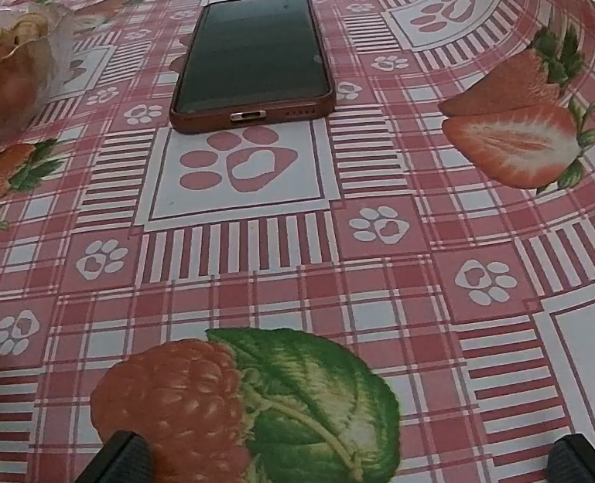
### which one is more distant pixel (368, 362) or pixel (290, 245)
pixel (290, 245)

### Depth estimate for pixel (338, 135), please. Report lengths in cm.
19.9 cm

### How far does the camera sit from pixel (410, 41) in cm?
25.7 cm

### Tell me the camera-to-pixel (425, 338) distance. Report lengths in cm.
12.8 cm

